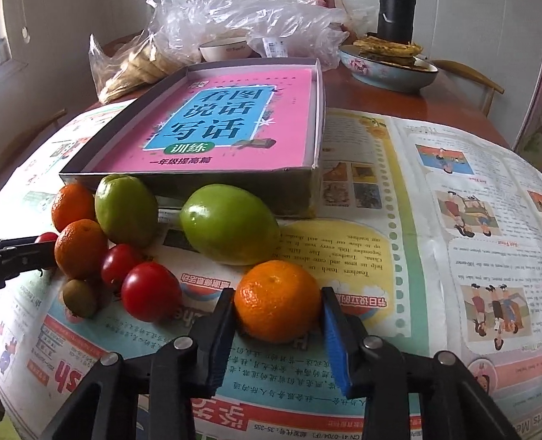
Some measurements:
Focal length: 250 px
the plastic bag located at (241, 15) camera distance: 31.7 cm
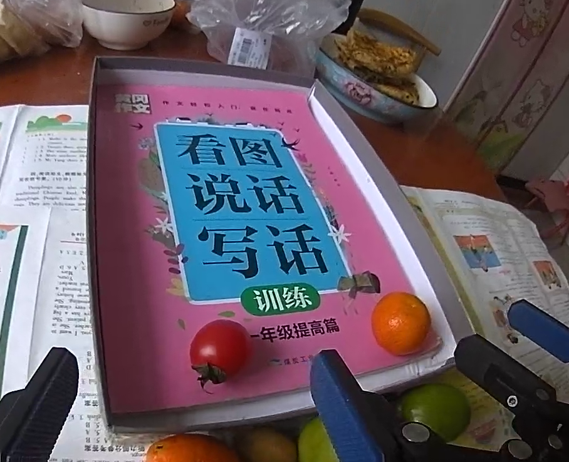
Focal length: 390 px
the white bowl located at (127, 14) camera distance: 33.1 cm
